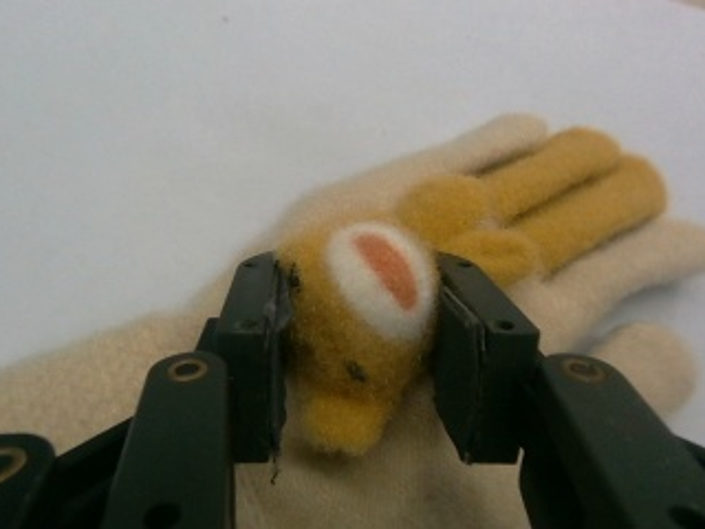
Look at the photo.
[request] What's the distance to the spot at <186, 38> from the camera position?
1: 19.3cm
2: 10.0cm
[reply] 1
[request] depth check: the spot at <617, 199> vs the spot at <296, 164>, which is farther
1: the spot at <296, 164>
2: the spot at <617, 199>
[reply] 1
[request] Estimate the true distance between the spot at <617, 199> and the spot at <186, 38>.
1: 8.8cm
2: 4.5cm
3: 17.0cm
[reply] 3
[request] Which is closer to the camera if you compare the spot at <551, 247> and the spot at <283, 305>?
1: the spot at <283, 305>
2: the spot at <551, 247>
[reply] 1
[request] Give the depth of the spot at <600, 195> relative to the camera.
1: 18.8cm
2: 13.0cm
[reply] 2
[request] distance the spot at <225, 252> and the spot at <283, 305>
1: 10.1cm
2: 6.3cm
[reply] 2
